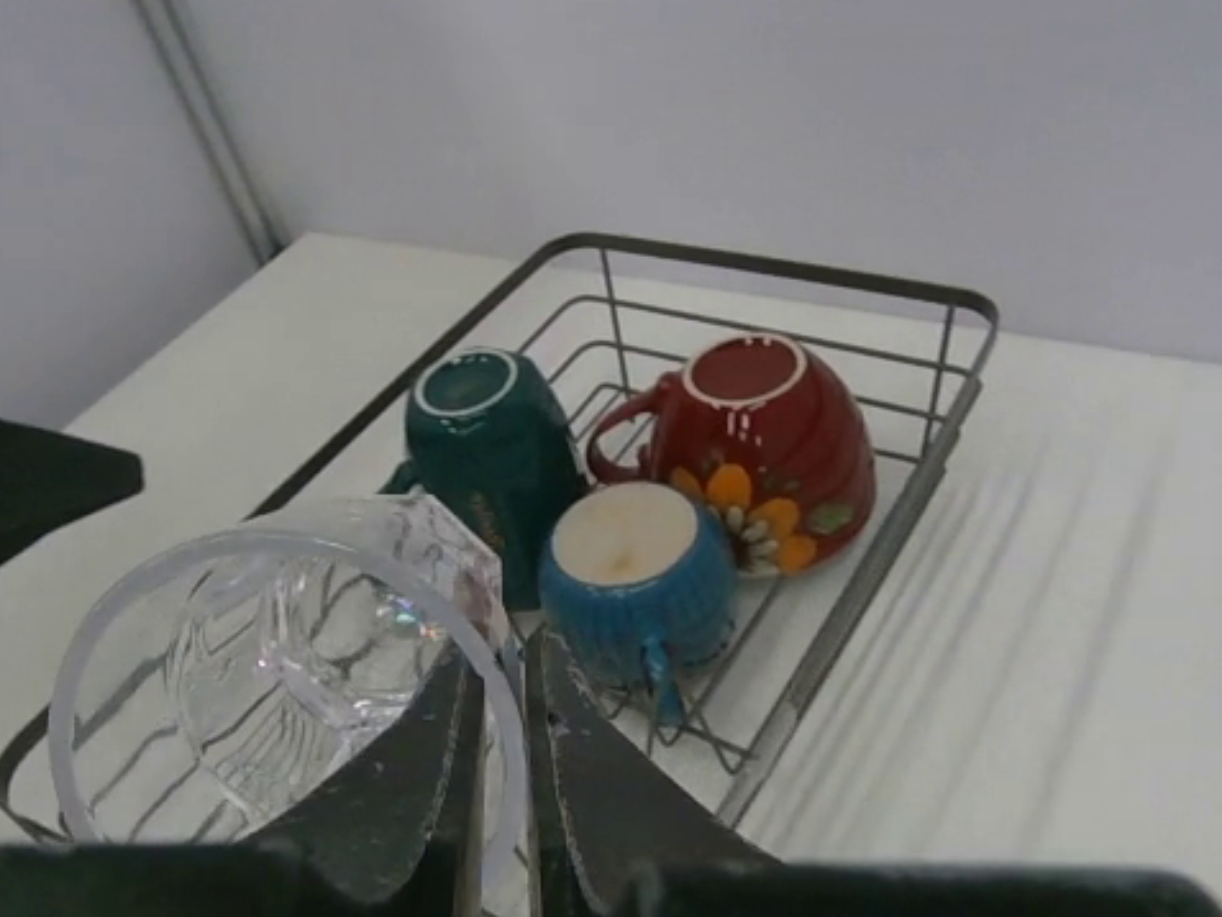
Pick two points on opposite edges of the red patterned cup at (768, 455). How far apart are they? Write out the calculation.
Real size ≈ 11.6 cm
Opposite edges: (656, 384), (865, 518)
Size in the image = √((865 - 656)² + (518 - 384)²) = 248 px
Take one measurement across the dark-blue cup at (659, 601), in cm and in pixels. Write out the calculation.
Real size ≈ 8.7 cm
Opposite edges: (549, 538), (726, 640)
Size in the image = √((726 - 549)² + (640 - 538)²) = 204 px
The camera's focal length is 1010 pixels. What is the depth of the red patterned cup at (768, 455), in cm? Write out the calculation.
Distance = focal length · real size / size in the image = 1010 · 11.6 / 248 = 47.2 cm
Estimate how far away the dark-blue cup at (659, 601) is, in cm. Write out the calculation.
Distance = focal length · real size / size in the image = 1010 · 8.7 / 204 = 43.1 cm
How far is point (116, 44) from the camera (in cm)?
78.5
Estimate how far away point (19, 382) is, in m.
0.792
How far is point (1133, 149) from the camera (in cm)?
48.4
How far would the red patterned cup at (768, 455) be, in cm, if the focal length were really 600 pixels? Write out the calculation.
Distance = focal length · real size / size in the image = 600 · 11.6 / 248 = 28.1 cm
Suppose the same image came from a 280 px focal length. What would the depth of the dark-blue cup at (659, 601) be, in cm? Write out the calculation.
Distance = focal length · real size / size in the image = 280 · 8.7 / 204 = 11.9 cm
